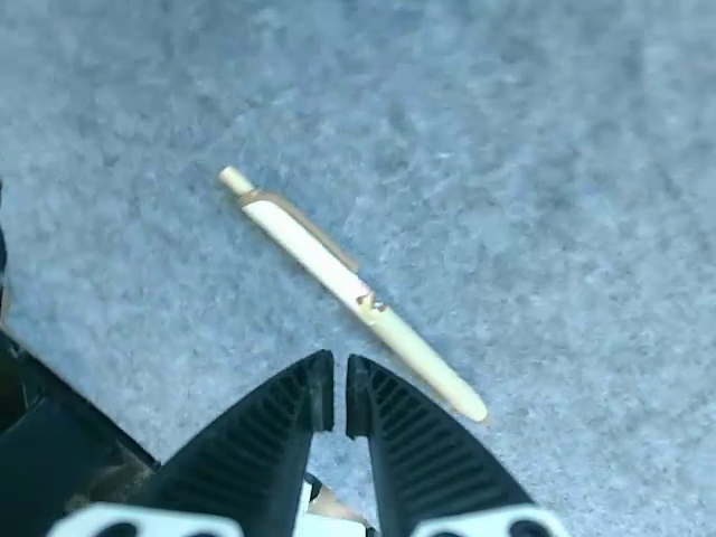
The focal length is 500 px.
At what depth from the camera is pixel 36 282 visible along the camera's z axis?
0.647ft

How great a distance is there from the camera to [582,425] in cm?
21.9

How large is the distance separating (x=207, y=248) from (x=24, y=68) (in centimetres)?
8.5

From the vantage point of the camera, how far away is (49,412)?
20.5 cm

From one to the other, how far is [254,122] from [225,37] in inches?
1.10

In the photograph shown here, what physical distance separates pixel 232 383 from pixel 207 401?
1.4 cm

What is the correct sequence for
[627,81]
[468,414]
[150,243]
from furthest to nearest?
[468,414] > [150,243] > [627,81]

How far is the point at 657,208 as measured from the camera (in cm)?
18.6

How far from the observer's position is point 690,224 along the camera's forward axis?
0.188 m

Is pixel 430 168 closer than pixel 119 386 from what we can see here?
Yes

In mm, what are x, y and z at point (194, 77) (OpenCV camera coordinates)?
(-60, -65, 171)

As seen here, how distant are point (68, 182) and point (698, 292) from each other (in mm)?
241

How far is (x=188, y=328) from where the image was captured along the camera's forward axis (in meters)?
0.204

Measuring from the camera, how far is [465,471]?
0.290ft

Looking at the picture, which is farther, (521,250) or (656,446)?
(656,446)

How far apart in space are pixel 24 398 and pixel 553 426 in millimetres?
221

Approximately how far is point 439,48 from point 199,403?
0.169 meters

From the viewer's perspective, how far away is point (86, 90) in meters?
0.173

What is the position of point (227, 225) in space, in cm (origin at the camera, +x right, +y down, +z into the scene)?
(-5.4, -1.6, 18.9)

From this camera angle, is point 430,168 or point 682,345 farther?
point 682,345

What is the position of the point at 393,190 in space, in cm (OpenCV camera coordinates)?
(0.8, -2.9, 18.4)

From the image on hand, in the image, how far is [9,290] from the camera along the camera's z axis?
0.199 meters

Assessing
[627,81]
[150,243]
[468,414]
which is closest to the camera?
[627,81]
